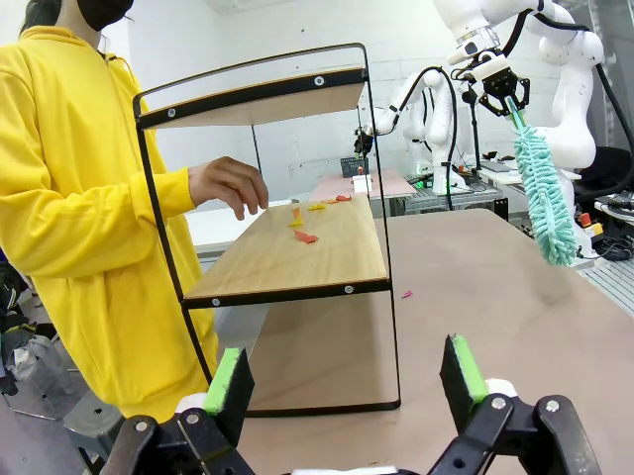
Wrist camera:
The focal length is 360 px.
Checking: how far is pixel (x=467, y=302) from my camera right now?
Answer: Approximately 55.1 centimetres
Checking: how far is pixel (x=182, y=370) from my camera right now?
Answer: Approximately 49.8 centimetres
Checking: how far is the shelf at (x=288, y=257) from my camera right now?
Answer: Approximately 40.5 centimetres
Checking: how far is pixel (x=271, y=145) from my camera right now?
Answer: Approximately 345.1 centimetres
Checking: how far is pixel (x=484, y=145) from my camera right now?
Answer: Approximately 326.4 centimetres
